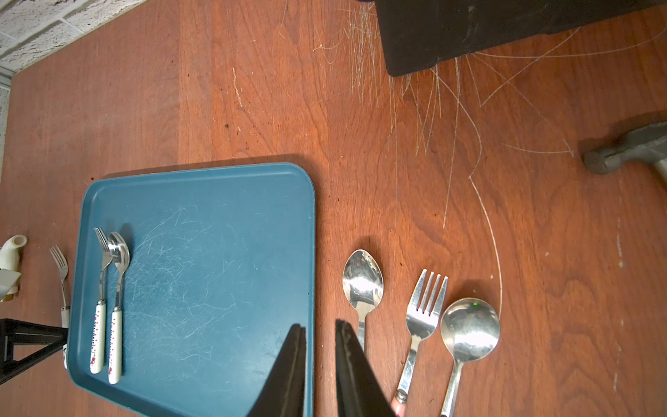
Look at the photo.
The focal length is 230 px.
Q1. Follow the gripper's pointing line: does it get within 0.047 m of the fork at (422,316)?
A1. no

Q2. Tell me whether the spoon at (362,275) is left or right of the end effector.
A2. Compared with the jaws, the spoon at (362,275) is off to the right.

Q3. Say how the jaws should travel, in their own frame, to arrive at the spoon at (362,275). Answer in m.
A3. The TCP reaches the spoon at (362,275) after a tool-frame translation of 0.031 m to the right, 0.049 m down and 0.090 m forward.

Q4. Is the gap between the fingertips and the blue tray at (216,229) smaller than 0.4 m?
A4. yes

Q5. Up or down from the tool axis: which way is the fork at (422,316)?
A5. In the tool frame, the vertical direction toward the fork at (422,316) is down.

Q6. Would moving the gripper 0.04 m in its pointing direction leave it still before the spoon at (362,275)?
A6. yes

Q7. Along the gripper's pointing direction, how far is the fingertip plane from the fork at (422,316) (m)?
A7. Measured along the approach axis, the fingertips are short of the fork at (422,316) by 0.069 m.

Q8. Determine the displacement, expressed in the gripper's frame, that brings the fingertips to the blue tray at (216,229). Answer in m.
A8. Measured from the fingertips in gripper coordinates, the blue tray at (216,229) lies 0.126 m to the left, 0.055 m down and 0.165 m forward.

